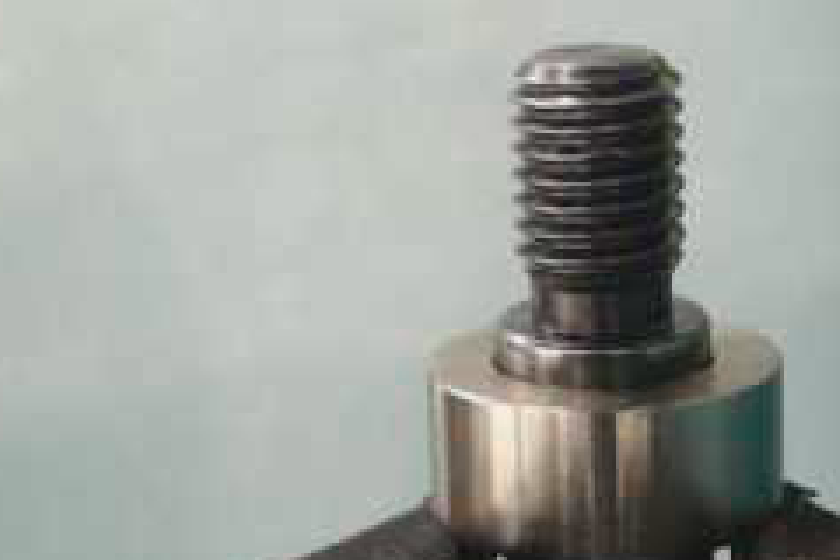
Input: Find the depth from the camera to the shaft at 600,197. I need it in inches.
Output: approximately 4.9 inches
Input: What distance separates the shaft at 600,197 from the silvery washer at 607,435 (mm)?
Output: approximately 13 millimetres
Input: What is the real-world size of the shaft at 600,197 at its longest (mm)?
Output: approximately 17 millimetres
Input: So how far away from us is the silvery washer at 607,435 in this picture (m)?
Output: approximately 0.123 metres
